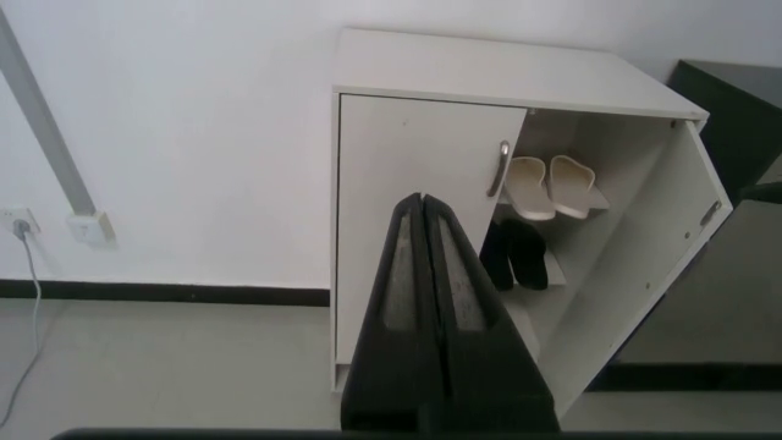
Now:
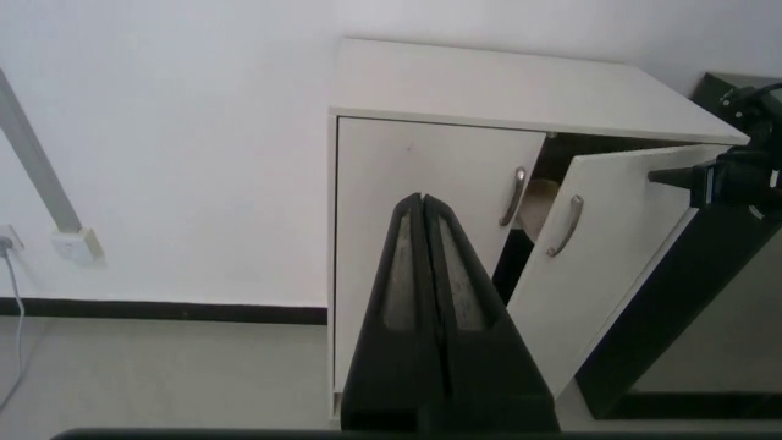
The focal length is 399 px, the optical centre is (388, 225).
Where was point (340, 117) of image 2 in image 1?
[342, 95]
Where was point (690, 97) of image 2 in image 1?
[664, 81]
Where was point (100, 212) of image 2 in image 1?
[114, 195]
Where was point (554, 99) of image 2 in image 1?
[535, 81]
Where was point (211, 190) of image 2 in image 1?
[220, 173]
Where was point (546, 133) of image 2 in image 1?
[527, 109]
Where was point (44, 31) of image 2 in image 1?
[67, 23]
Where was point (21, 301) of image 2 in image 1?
[38, 283]
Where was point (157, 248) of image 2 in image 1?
[167, 231]
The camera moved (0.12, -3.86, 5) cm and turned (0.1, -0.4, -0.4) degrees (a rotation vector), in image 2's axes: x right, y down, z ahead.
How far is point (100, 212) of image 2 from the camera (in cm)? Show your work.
Same point in image 1: (114, 195)
Lens distortion: small
Corrected for the turn = (114, 195) rotated by (-0.1, 0.4, 0.4) degrees = (118, 194)
Shift in x = 118 - 100 = 18 px
Pixels from centre = 118 - 388 = -270 px
Depth = (focal length * move right - pixels from centre * move ahead) / shift = (399 * 0.12 - (-270) * 5) / 18 = (47.88 - (-1350)) / 18 = 1397.88 / 18 = 77.7 cm
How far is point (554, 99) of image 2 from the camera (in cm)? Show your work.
Same point in image 1: (535, 81)
Lens distortion: small
Corrected for the turn = (535, 81) rotated by (-0.1, 0.4, 0.4) degrees = (539, 82)
Shift in y = 82 - 99 = -17 px
Pixels from centre = 82 - 225 = -143 px
Depth = (focal length * move down - pixels from centre * move ahead) / shift = (399 * (-3.86) - (-143) * 5) / (-17) = (-1540.14 - (-715)) / (-17) = -825.14 / (-17) = 48.5 cm
